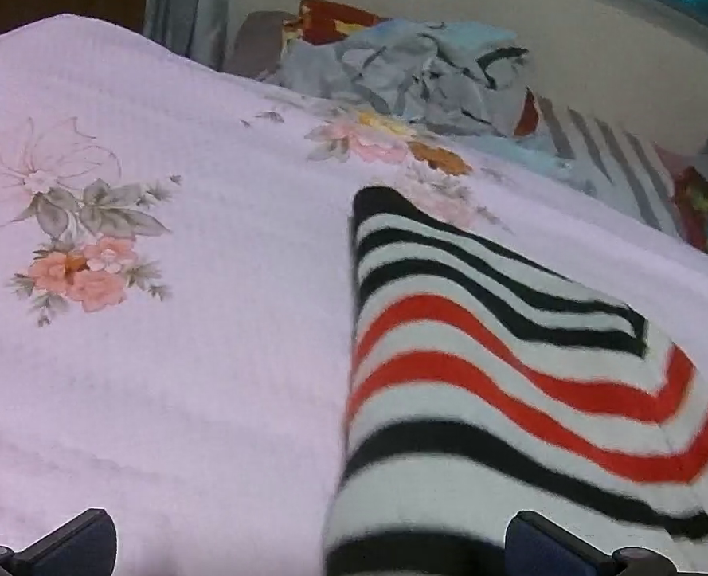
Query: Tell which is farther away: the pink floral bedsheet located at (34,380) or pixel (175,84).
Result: pixel (175,84)
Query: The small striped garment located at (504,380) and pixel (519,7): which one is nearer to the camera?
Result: the small striped garment located at (504,380)
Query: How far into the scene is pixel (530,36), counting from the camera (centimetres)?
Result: about 165.8 centimetres
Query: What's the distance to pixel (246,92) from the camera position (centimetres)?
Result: about 49.0 centimetres
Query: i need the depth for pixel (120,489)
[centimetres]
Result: about 21.4 centimetres
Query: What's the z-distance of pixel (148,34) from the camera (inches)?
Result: about 63.0 inches
